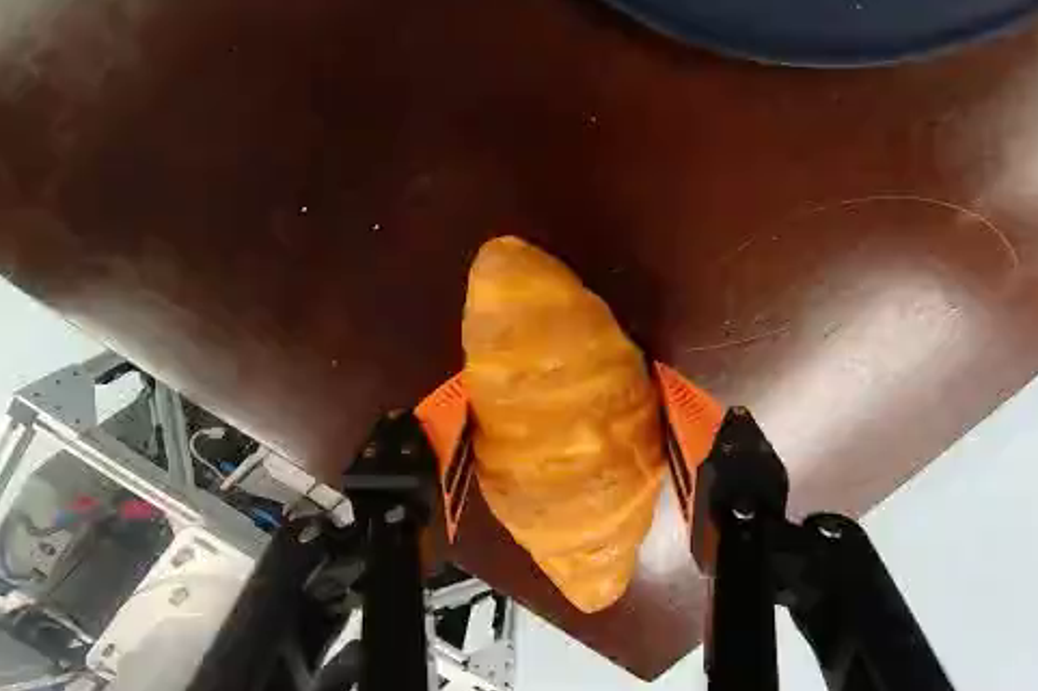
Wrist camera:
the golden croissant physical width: 0.06 meters.
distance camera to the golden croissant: 0.15 meters.
